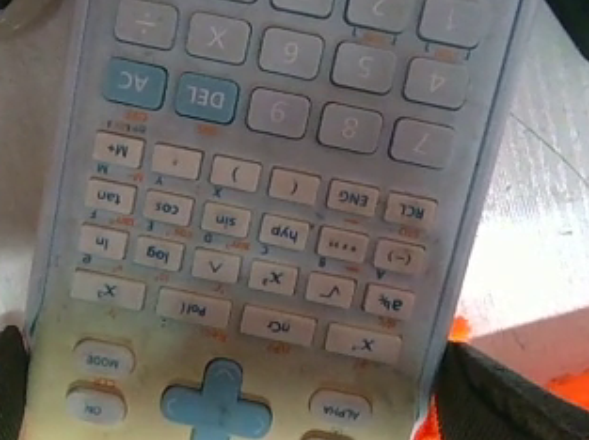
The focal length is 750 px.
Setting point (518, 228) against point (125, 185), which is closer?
point (125, 185)

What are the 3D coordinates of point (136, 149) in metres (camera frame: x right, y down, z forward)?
(-0.027, -0.012, 0.125)

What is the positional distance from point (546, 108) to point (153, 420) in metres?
0.108

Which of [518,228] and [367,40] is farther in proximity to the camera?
[518,228]

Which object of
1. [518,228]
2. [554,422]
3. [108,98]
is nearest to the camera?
[554,422]

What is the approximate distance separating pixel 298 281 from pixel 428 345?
0.026 meters

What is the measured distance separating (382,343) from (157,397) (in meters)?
0.045

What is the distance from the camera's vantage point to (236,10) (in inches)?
4.79

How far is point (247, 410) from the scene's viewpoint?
141 mm

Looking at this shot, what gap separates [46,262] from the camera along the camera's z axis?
130 mm

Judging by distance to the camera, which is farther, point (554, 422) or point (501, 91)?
point (501, 91)

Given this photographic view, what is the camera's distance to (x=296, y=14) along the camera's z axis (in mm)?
122

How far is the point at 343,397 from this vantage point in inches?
5.30

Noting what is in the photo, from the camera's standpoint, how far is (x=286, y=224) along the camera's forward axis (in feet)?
0.419

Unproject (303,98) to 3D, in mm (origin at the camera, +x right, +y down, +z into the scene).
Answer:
(1, -20, 123)

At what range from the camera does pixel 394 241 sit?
129mm

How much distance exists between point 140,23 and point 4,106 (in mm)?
51

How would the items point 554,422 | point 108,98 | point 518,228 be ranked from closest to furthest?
point 554,422 → point 108,98 → point 518,228

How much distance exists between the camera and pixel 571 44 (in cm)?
16.6

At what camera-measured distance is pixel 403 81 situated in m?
0.124

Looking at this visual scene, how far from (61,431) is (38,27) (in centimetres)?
8.2

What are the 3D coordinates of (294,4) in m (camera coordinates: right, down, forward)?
(0.000, -0.034, 0.121)

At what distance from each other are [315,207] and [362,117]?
0.017m
